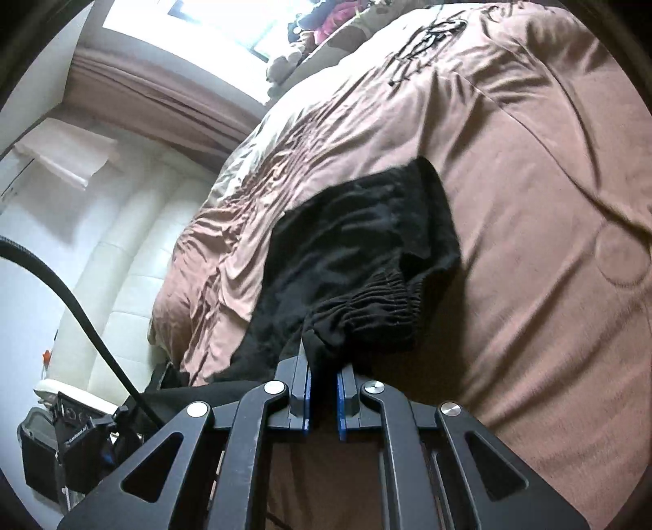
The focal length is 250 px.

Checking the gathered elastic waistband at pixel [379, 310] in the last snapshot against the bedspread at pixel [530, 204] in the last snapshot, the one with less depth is the gathered elastic waistband.
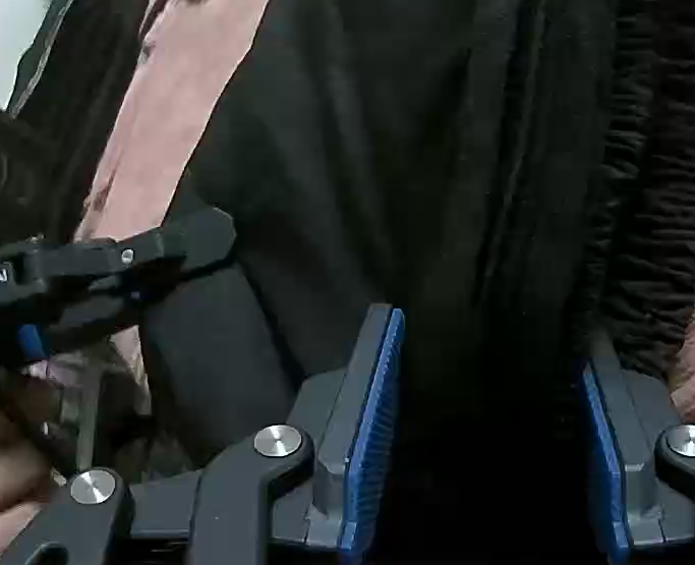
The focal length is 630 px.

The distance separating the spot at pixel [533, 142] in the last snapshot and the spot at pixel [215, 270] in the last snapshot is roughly 122 mm.
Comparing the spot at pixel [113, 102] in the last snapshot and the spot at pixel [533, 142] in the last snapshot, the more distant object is the spot at pixel [113, 102] in the last snapshot.
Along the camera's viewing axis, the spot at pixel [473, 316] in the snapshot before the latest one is 161 mm out.
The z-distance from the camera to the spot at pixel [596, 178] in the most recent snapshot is 103 mm.
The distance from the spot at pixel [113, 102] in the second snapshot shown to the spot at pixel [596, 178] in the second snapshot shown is 529 mm.
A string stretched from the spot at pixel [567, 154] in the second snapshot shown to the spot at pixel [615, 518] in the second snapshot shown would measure 60 mm.
